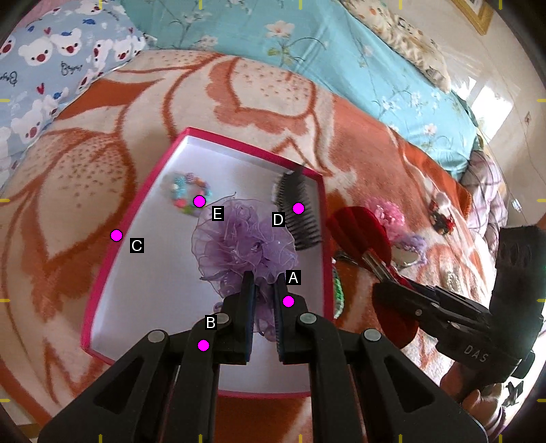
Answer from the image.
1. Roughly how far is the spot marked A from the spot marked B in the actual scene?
0.043 m
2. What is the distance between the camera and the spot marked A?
0.091 m
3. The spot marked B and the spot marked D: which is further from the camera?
the spot marked D
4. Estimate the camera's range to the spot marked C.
0.150 m
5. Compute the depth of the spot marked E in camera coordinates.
0.226 m
